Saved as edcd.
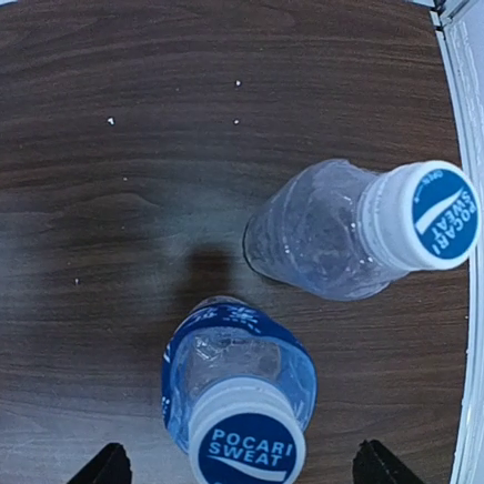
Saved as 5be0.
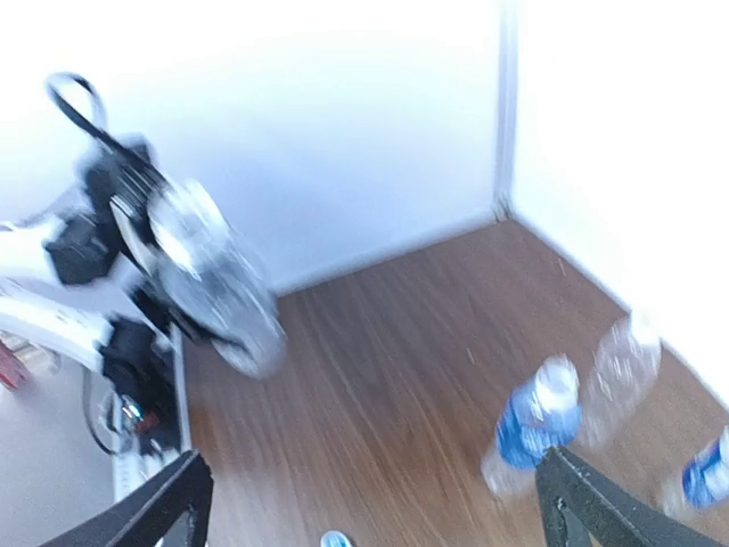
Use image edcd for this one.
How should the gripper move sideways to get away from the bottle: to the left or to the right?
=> left
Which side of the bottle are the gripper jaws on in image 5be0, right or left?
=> left
